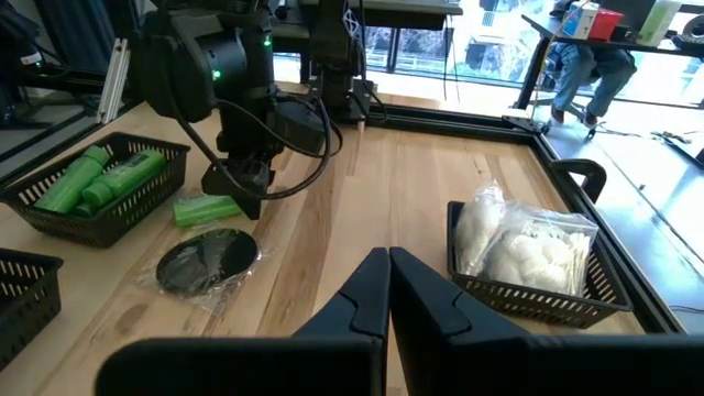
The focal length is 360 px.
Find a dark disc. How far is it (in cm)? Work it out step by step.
Position in the image: (216, 254)
Edges: (160, 284), (252, 238)
Size in the image = √((252 − 160)² + (284 − 238)²) = 103 px
Physical size ≈ 9.8 cm
Depth = focal length × physical size ÷ size in the image = 360 × 9.8 ÷ 103 = 34.3 cm
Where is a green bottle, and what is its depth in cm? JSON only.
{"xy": [59, 199], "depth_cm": 35.4}
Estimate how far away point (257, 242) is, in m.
0.40
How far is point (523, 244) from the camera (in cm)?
33.9
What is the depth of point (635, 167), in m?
2.49
